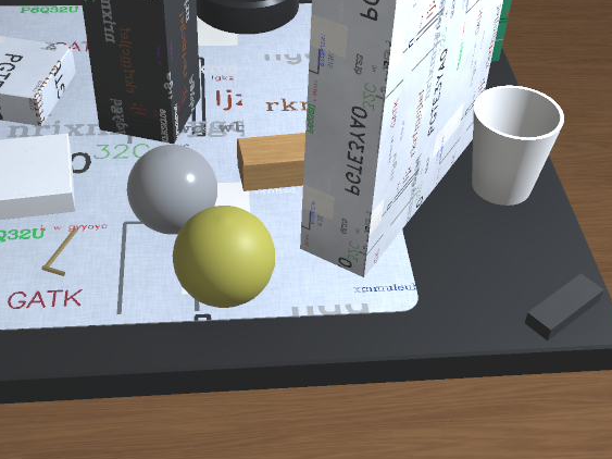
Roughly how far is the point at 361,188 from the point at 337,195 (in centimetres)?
2.3

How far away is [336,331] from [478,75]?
0.807 ft

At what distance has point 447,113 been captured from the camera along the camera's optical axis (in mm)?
722

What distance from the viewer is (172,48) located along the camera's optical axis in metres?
0.75

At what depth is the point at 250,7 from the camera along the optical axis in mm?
906

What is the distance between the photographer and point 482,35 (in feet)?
2.37

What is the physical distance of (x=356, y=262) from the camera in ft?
2.27

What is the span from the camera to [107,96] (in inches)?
30.87

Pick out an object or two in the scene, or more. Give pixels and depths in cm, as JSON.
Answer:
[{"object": "ball", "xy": [224, 257], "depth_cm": 62.4}, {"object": "block", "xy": [271, 161], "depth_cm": 74.7}]

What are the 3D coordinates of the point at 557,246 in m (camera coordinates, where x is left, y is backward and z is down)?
(-0.194, -0.732, 0.013)

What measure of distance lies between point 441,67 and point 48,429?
3.694 ft

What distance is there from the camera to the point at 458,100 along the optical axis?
734 millimetres

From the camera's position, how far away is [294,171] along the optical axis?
2.484ft

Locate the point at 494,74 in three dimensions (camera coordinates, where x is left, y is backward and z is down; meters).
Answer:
(-0.178, -0.899, -0.147)

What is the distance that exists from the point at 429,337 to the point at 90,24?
0.35 metres
